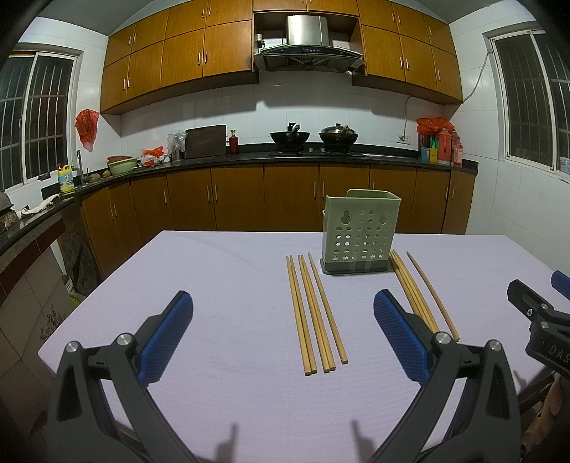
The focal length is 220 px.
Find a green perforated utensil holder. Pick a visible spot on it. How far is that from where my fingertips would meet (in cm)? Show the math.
Where the fingertips would meet: at (284, 289), depth ≈ 13.1 cm
Green perforated utensil holder: at (360, 233), depth ≈ 36.8 cm
Ahead = object depth − fingertip depth = 36.8 − 13.1 = 23.7 cm
Right of the fingertips ≈ 13.3 cm
Down from the fingertips ≈ -3.3 cm
Distance = √(ahead² + right² + down²) = √(23.7² + 13.3² + (-3.3)²) = 27.4 cm
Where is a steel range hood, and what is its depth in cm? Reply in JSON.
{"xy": [307, 46], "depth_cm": 120.3}
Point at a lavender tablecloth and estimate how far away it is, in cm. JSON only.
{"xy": [221, 285], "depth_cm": 37.0}
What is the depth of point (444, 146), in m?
1.540
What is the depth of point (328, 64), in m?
1.493
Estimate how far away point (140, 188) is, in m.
1.503
